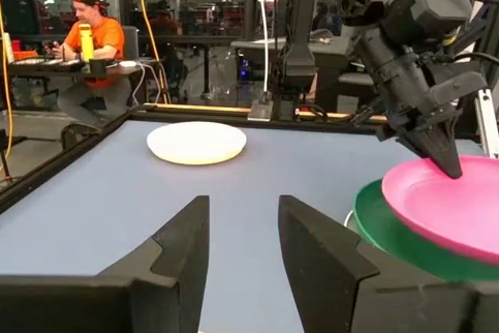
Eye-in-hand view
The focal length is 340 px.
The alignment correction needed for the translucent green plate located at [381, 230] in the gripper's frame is 171mm to the right and 146mm down.
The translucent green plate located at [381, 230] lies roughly 306mm from the fingertips.
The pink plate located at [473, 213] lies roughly 338mm from the fingertips.
